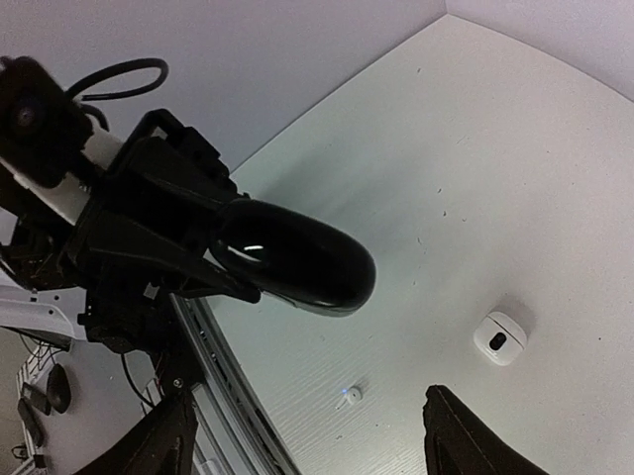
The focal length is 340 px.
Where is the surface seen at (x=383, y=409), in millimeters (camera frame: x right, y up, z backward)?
(78, -181, -325)

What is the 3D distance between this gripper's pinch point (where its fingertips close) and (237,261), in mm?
50

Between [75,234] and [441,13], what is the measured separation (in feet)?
2.481

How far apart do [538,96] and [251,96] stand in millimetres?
456

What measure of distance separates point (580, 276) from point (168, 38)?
0.586 metres

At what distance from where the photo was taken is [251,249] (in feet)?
0.323

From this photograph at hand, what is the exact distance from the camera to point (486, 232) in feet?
1.202

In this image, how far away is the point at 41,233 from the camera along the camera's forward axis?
0.662ft

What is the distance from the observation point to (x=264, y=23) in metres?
0.432

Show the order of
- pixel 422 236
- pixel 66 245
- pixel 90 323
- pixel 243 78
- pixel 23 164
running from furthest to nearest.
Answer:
1. pixel 243 78
2. pixel 422 236
3. pixel 90 323
4. pixel 66 245
5. pixel 23 164

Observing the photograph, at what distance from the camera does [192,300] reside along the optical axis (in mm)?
477

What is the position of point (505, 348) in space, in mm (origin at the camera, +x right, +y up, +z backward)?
(191, -108, -284)

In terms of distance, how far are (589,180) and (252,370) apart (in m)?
0.500

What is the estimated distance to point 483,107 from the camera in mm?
443

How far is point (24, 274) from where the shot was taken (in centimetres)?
21.8

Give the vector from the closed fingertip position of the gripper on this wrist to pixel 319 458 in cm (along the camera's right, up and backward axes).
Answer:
(1.1, -19.2, -22.9)

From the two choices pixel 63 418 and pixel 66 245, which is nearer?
pixel 66 245

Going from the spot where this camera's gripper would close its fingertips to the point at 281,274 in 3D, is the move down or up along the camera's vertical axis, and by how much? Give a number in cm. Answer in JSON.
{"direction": "up", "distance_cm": 4.2}

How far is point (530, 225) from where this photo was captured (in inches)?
13.63

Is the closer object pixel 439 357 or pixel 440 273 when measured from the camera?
pixel 439 357

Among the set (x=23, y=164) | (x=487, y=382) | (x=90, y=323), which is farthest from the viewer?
(x=90, y=323)

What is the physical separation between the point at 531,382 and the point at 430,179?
27.9cm

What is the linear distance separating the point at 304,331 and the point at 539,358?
0.271m

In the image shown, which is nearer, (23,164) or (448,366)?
(23,164)

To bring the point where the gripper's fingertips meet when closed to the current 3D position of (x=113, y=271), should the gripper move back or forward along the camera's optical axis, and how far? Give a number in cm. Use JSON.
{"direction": "forward", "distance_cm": 6.4}

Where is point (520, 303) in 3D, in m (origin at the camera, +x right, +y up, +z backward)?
(0.227, -0.070, -0.316)

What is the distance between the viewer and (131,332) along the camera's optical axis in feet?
1.171
